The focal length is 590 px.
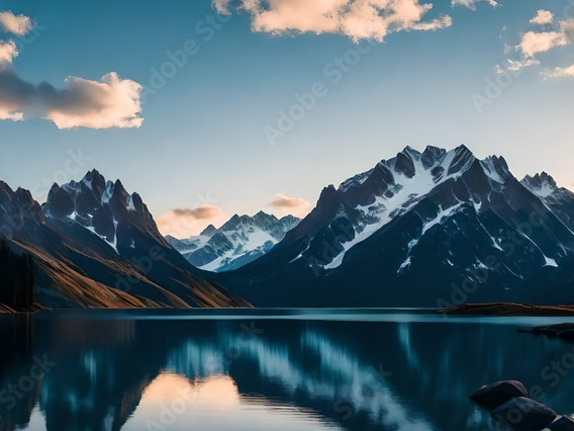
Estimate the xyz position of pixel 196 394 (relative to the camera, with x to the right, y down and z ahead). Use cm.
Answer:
(-612, 1205, 3872)

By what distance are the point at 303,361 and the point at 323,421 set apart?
31508 mm

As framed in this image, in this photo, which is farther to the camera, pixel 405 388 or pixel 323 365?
pixel 323 365

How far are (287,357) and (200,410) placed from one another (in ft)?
109

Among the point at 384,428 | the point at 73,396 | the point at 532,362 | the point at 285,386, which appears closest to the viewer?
the point at 384,428

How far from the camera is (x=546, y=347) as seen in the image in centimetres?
8098

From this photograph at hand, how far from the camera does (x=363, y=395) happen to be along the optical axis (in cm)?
4001

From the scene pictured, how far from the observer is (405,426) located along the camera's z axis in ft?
98.3

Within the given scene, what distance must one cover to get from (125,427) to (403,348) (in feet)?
187

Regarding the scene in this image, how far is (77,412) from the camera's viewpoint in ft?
103

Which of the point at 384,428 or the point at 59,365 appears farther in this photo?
the point at 59,365

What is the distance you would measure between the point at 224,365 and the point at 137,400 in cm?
2038

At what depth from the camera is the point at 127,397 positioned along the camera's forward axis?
37194 millimetres

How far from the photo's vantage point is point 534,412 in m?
31.1

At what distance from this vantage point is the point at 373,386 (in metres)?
43.9

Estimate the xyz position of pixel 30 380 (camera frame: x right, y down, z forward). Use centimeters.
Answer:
(-1907, 1230, 4207)

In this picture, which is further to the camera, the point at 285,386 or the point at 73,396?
the point at 285,386

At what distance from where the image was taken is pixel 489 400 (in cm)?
3686

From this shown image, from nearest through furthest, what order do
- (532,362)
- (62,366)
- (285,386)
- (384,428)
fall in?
(384,428)
(285,386)
(62,366)
(532,362)

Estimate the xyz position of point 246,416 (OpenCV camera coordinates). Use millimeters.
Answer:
(-2268, 11047, 31672)

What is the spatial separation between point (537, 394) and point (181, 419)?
25.1m

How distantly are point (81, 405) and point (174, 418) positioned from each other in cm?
658

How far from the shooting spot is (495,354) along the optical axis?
229ft
